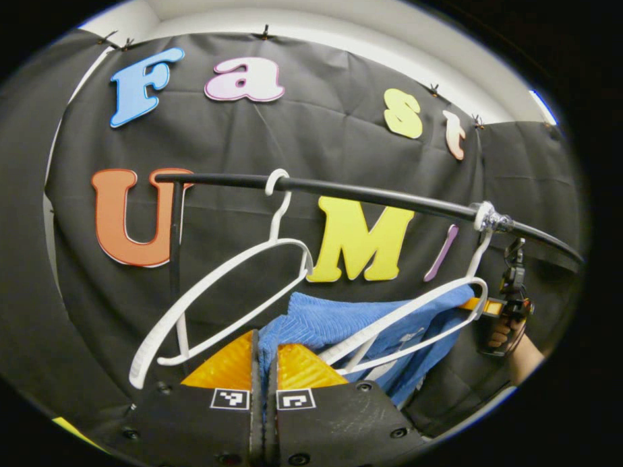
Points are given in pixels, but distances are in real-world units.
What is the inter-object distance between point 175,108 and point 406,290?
1.011m

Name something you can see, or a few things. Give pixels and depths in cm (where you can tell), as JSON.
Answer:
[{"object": "blue knitted garment", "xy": [334, 324], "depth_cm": 14.1}, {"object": "black horizontal clothes rail", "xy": [375, 193], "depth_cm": 19.4}, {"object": "taped hanger", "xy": [408, 314]}, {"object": "empty hanger", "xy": [219, 294]}]

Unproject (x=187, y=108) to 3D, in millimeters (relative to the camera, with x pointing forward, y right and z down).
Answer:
(402, -297, -379)

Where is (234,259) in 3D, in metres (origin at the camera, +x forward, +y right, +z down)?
(0.165, -0.061, 0.024)

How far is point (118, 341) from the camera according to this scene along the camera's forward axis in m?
0.431

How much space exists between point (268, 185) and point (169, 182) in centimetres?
17.7

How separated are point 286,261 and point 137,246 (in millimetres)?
410

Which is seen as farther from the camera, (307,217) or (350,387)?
(307,217)

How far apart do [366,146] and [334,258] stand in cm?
39.0

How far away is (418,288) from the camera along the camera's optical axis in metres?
0.764

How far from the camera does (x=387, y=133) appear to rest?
0.595 m

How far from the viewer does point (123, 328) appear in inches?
17.17

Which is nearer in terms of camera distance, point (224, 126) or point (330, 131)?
point (224, 126)

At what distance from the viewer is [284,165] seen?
20.54 inches

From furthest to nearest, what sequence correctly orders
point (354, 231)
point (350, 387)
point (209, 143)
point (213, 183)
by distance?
point (354, 231), point (209, 143), point (213, 183), point (350, 387)

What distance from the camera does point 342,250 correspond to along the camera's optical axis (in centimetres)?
63.1

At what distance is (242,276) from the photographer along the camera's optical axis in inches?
21.36

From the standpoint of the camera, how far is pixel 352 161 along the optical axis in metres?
0.581
